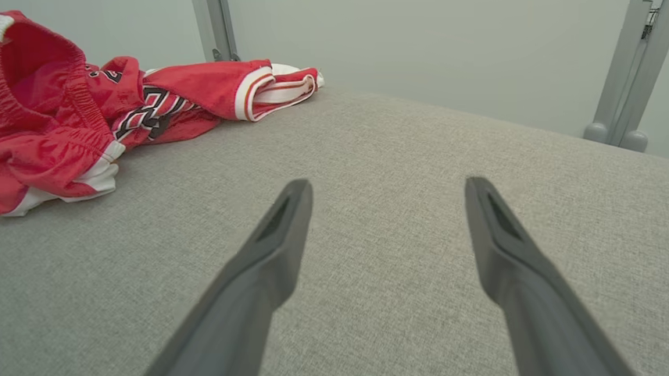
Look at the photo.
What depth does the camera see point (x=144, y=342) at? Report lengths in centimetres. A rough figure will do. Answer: approximately 24 centimeters
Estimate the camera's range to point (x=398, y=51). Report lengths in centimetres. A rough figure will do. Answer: approximately 84 centimeters
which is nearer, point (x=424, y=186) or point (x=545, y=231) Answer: point (x=545, y=231)
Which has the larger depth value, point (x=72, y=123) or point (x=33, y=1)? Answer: point (x=33, y=1)
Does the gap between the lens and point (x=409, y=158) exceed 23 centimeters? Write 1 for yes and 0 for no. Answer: 1
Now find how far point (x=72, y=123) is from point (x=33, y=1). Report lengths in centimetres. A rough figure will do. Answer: approximately 52 centimeters
